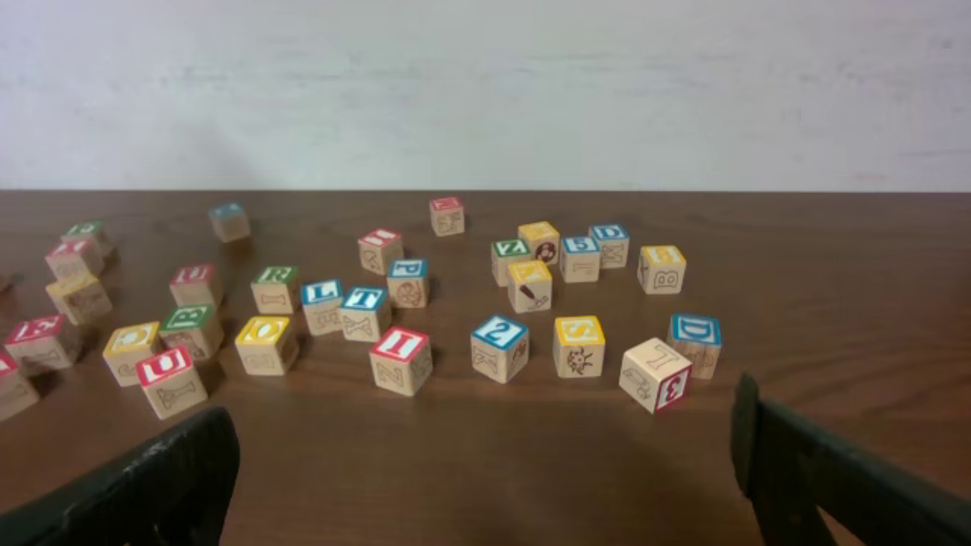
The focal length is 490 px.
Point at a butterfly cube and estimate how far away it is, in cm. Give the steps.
Location: (501, 335)
Edges: (470, 337), (527, 360)
Span in the image = √((527 − 470)² + (360 − 337)²) = 61 px
True span ≈ 4.3 cm
Distance from the camera = focal length × true span / span in the image = 490 × 4.3 / 61 = 34.5 cm
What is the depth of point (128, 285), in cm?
45.9
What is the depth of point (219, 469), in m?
0.087
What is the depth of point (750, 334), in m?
0.367
